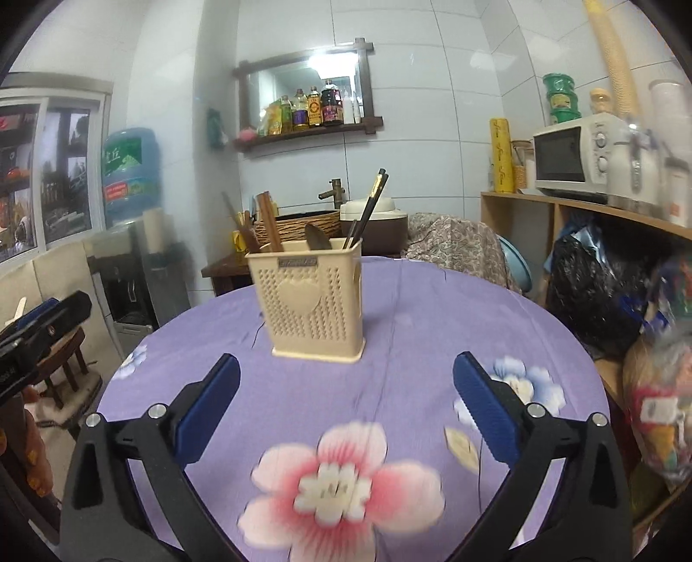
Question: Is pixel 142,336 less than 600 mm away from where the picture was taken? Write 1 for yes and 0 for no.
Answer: 0

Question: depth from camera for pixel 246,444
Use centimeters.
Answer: 22 cm

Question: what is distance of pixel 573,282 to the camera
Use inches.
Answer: 20 in

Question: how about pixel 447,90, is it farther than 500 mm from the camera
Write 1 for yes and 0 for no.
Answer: 1

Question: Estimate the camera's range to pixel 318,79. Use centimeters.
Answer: 111 cm

